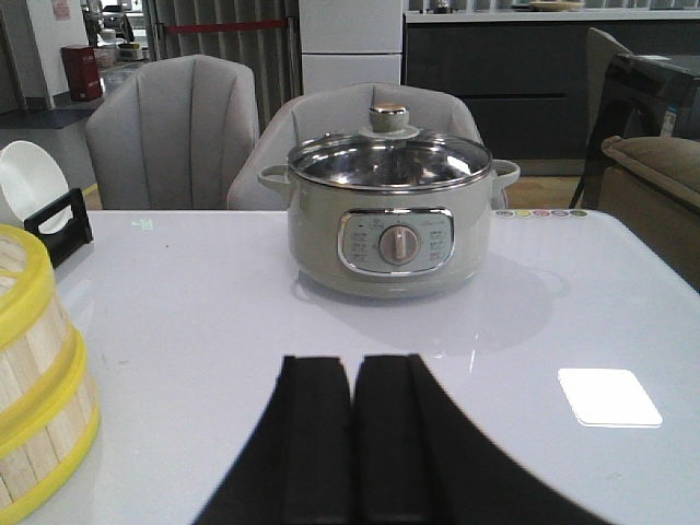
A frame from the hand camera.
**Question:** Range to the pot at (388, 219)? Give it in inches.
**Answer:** 21.1 in

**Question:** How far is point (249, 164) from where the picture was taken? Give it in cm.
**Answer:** 95.7 cm

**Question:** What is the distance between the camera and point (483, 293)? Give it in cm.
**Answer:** 62.6 cm

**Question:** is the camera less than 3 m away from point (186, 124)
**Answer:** Yep

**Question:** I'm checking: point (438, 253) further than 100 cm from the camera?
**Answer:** Nope

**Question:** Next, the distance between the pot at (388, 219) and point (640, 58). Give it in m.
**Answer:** 1.819 m

